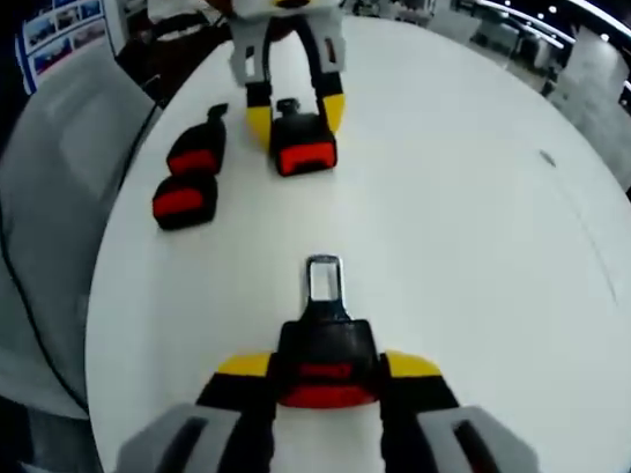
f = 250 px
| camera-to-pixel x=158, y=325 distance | 138 millimeters |
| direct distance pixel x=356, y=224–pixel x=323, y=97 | 119 millimeters |
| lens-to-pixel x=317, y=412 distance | 114 millimeters |
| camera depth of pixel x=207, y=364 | 126 millimeters |
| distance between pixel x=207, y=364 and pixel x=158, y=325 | 48 millimeters |
